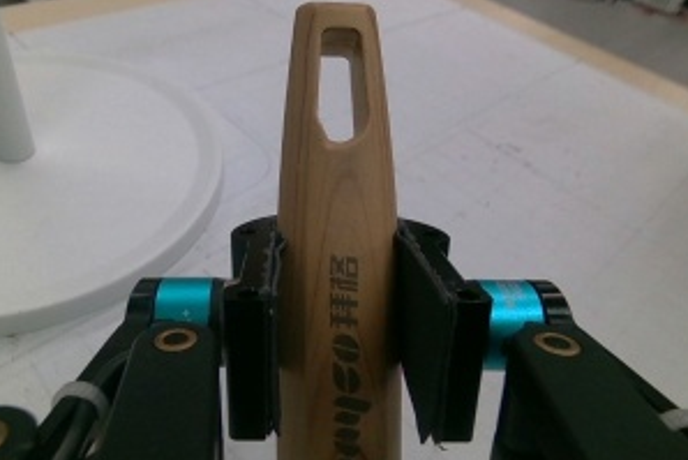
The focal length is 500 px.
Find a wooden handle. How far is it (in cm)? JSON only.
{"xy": [338, 449], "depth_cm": 7.9}
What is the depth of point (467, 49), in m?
0.435
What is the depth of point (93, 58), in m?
0.328
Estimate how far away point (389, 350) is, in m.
0.084
